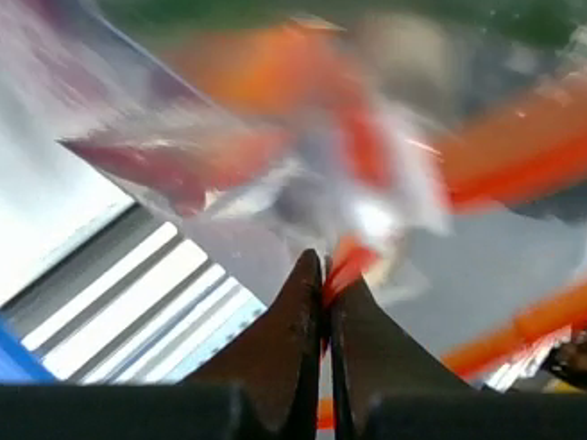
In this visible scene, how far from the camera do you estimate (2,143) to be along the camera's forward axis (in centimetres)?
28.2

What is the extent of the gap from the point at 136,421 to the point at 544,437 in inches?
0.75

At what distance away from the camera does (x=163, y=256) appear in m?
0.370

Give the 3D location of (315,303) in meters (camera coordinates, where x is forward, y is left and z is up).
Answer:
(0.112, -0.004, -0.013)

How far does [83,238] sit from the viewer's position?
12.98 inches

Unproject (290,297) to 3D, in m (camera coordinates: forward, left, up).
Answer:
(0.114, 0.000, -0.012)

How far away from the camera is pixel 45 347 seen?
343mm

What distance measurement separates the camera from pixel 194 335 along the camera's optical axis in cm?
41.5

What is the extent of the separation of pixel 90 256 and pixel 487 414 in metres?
0.323

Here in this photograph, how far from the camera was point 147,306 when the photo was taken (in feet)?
1.241

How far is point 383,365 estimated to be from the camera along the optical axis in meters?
0.086

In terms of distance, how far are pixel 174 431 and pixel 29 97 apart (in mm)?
273

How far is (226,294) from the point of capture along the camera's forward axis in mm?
418

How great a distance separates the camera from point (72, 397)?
35 mm

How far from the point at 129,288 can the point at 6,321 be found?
0.209 ft

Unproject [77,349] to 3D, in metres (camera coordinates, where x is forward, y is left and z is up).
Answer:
(0.358, 0.107, -0.064)
